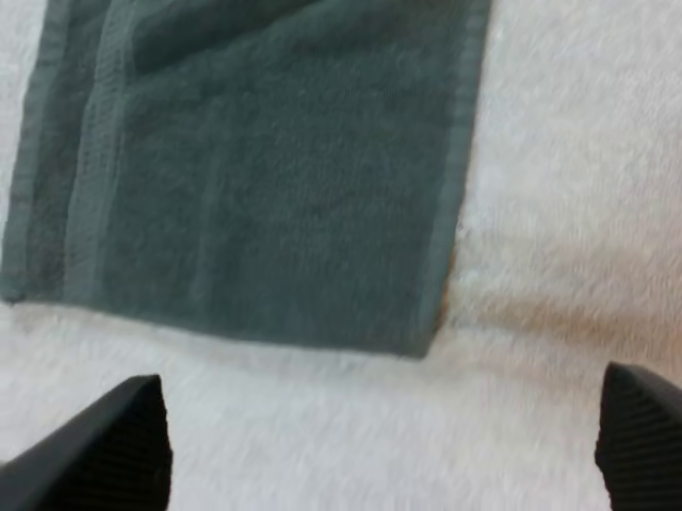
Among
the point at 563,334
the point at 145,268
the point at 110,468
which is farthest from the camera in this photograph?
the point at 145,268

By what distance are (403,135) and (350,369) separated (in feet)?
0.457

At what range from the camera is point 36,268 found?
43.5cm

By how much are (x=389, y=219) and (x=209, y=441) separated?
0.175m

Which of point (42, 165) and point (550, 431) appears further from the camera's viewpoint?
point (42, 165)

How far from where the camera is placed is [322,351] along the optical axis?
38.3 centimetres

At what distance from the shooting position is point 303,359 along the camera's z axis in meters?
0.386

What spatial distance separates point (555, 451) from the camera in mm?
348

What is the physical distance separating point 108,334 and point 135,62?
0.581 ft

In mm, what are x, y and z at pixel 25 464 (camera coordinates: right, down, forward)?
(-37, 23, 75)

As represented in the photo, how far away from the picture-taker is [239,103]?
1.305 ft

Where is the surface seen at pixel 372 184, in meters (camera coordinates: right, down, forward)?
(0.014, -0.047, 0.378)

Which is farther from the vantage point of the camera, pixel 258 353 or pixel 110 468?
pixel 258 353

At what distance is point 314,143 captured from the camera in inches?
15.22

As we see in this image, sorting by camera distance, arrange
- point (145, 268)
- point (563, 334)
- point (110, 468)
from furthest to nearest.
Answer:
1. point (145, 268)
2. point (563, 334)
3. point (110, 468)

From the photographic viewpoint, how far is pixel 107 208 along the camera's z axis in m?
0.423

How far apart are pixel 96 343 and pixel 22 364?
57 mm

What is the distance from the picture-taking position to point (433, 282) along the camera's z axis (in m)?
0.368

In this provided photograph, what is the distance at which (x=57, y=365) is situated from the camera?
428mm

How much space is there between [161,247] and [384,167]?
0.150 meters

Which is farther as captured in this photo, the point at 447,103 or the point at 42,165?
the point at 42,165

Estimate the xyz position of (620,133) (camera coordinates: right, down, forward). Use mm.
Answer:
(144, -70, 347)

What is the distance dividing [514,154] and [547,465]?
169 mm
